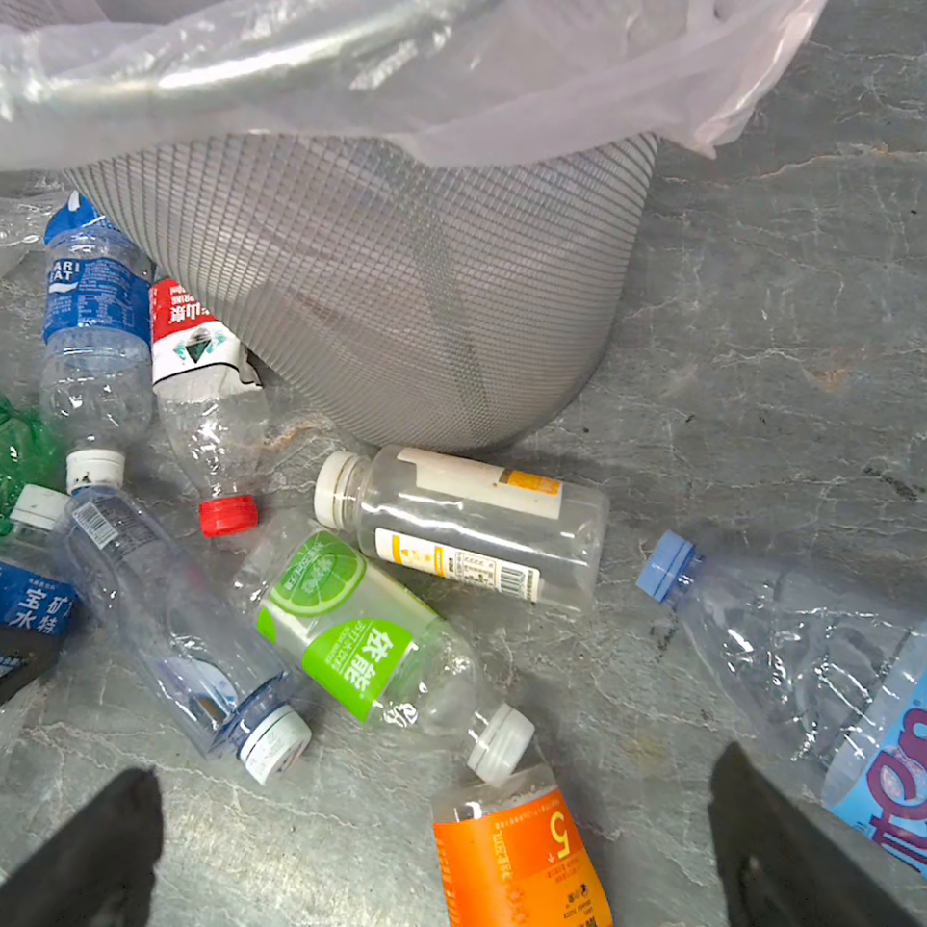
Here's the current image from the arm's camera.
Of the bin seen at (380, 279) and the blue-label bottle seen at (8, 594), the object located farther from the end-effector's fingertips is the blue-label bottle.
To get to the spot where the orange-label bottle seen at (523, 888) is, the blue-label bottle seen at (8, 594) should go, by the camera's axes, 10.6 in to the right, 3.6 in down and 3.6 in back.
